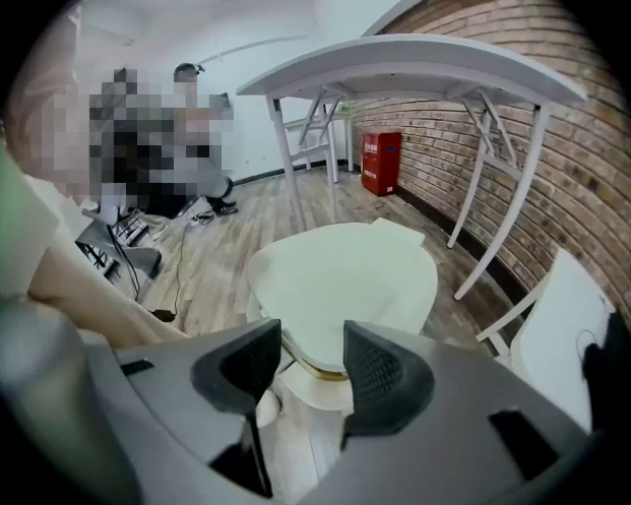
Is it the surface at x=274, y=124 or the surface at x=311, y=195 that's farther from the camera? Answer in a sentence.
The surface at x=311, y=195 is deeper.
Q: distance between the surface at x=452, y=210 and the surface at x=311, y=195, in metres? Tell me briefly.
Best guess: 1.19 meters.
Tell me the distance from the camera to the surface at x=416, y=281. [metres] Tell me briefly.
Looks like 0.19 meters.
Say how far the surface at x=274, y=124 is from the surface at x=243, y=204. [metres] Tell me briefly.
About 1.37 meters apart.
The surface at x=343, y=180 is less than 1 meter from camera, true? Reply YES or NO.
NO.
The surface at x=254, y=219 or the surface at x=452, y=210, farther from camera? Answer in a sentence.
The surface at x=254, y=219 sits farther back.
